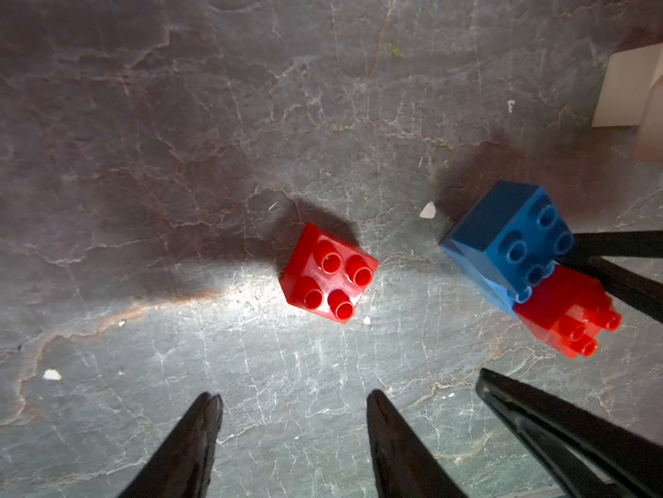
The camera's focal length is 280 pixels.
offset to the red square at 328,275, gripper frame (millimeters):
right 15, up 25 and forward 38
